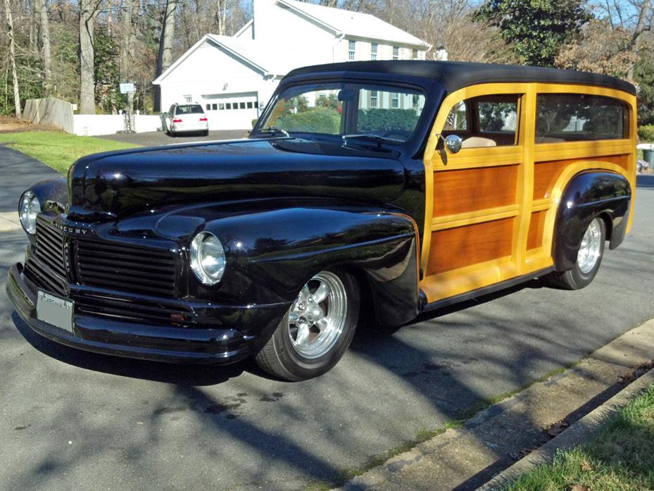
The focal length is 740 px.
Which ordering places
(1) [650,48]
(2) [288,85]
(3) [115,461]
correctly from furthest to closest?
(1) [650,48], (2) [288,85], (3) [115,461]

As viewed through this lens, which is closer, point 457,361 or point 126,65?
point 457,361

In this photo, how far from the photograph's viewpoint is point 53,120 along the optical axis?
39.4 metres

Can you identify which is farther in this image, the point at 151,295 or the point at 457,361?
the point at 457,361

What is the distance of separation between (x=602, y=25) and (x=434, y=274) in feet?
101

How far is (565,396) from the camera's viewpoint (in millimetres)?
4248

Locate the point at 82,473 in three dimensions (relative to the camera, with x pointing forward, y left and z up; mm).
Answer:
(3238, 1068, -997)

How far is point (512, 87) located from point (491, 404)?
8.18ft

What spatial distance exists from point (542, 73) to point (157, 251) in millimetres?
3493

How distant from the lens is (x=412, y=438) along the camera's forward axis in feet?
12.0

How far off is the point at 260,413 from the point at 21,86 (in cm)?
4701

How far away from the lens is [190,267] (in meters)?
3.69

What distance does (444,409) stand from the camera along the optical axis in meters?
4.03

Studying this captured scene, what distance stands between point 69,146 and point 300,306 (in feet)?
78.6

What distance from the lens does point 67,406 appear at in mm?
3954

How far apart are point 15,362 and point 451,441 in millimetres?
2732

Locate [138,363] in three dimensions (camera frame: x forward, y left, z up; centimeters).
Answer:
(457, 116, -73)

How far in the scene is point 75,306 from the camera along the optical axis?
4.01 m

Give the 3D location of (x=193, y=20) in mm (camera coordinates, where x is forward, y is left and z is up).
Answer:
(61652, 11116, 18722)

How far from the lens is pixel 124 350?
12.5 ft

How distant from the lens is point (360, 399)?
4.14m

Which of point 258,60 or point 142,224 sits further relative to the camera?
point 258,60

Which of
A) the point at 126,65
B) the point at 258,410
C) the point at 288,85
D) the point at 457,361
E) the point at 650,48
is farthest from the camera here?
the point at 126,65
